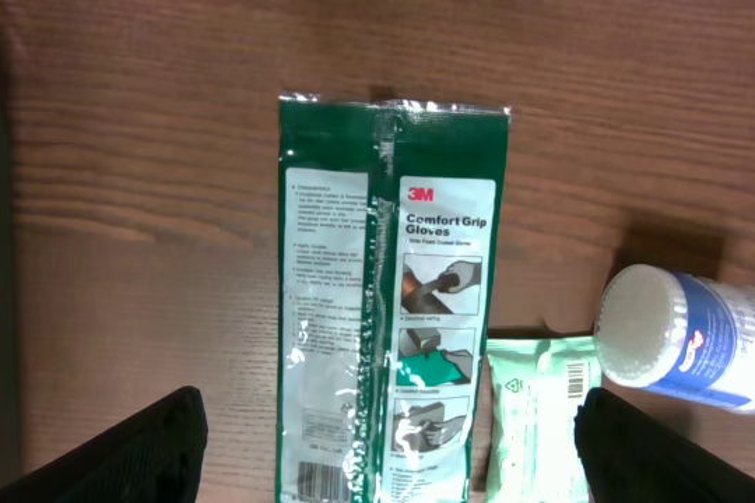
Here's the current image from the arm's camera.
> If the image were displayed upside down on a monitor, which of the can at <702, 340> or the packet at <392, 166> would a viewer see further up the screen?
the can
> If this photo were flipped left to right, would the can at <702, 340> appear to the right or left of the packet at <392, 166>?
left
